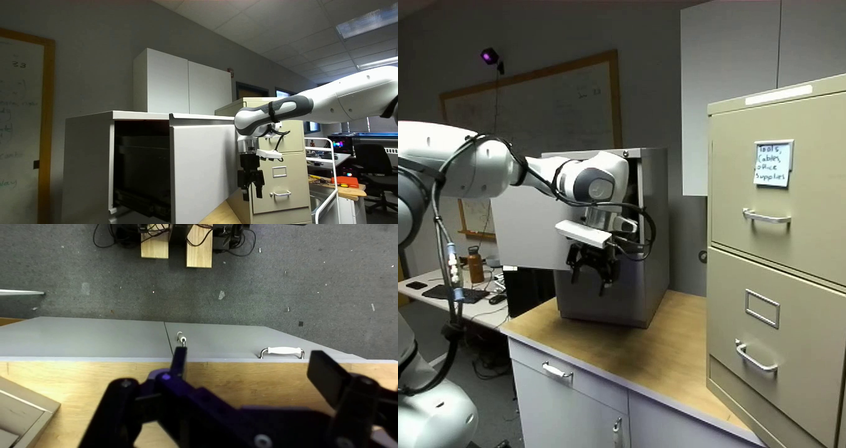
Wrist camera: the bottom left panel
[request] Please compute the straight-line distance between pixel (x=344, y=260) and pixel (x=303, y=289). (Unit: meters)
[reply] 0.331 m
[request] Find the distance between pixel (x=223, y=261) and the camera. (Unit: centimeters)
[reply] 131.2 cm
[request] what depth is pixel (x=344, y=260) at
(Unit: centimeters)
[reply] 145.7 cm
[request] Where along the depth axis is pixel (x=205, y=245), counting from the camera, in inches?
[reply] 45.9 in
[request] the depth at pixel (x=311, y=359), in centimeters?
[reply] 15.9 cm
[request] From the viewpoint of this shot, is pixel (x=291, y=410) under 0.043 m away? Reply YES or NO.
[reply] NO
